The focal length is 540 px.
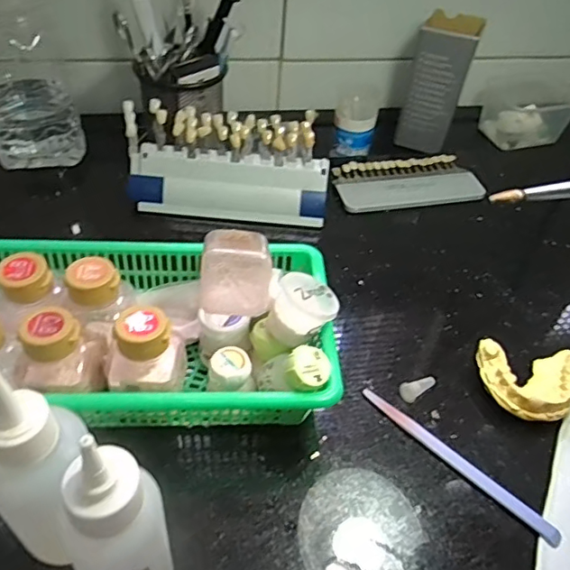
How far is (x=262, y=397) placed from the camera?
0.304 meters

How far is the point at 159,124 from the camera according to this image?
47.4 cm

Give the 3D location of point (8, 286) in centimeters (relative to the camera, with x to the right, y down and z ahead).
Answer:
(-16.3, 0.1, 32.0)

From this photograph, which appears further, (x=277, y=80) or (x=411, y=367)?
(x=277, y=80)

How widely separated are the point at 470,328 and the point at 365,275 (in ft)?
0.304

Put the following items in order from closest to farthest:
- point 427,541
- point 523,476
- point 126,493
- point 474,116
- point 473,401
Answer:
point 126,493, point 427,541, point 523,476, point 473,401, point 474,116

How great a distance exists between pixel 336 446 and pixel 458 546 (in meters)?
0.088

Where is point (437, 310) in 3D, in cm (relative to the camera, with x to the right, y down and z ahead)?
(12.2, 2.1, 43.4)

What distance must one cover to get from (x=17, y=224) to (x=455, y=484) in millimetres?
543

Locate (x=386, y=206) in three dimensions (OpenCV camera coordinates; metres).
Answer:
(0.096, -0.074, 0.514)

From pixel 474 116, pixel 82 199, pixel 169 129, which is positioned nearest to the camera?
pixel 169 129

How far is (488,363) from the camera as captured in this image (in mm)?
374

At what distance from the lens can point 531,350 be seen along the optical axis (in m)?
0.408

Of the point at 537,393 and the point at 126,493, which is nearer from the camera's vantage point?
the point at 126,493

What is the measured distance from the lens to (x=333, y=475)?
0.331 meters

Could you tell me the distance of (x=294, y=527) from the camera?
30.7 centimetres

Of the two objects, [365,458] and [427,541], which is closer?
[427,541]

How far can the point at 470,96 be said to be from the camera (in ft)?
2.254

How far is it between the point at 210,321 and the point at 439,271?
22.0 centimetres

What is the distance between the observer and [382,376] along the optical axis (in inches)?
15.06

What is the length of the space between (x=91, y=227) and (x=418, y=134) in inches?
15.16

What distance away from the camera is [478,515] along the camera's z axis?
0.321 meters

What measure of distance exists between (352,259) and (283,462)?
19.4cm
